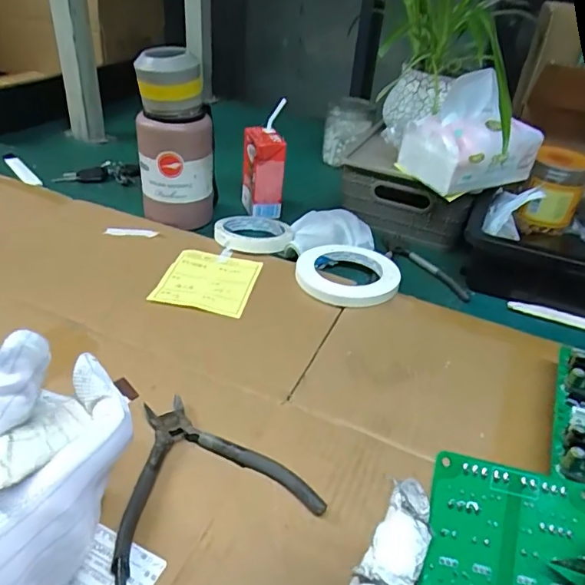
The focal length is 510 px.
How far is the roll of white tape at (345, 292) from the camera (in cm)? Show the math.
Opposite edges: (295, 268), (399, 285)
Actual size ≈ 11.9 cm
Size in the image = sqrt((399 - 295)^2 + (285 - 268)^2) = 105 px
Distance from the camera = focal length * actual size / size in the image = 510 * 11.9 / 105 = 57.8 cm
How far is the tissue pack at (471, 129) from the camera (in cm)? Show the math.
Opposite edges: (395, 166), (494, 71)
Actual size ≈ 16.8 cm
Size in the image = sqrt((494 - 395)^2 + (166 - 71)^2) = 137 px
Distance from the camera = focal length * actual size / size in the image = 510 * 16.8 / 137 = 62.5 cm
